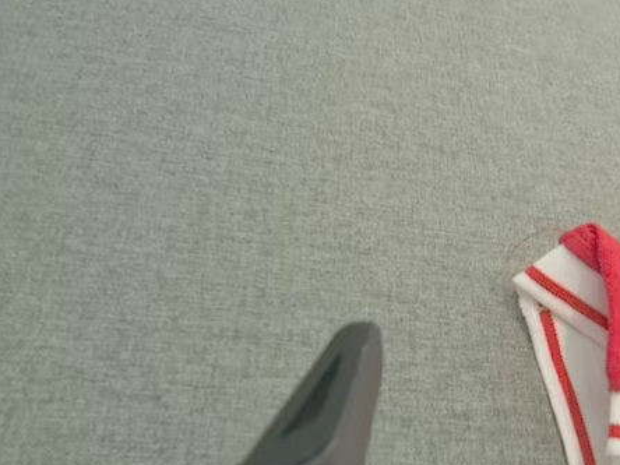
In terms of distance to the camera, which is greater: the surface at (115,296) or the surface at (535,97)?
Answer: the surface at (535,97)
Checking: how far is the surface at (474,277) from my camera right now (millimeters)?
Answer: 204 mm
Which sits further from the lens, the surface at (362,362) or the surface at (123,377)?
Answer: the surface at (123,377)
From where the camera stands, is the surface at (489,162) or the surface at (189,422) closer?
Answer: the surface at (189,422)
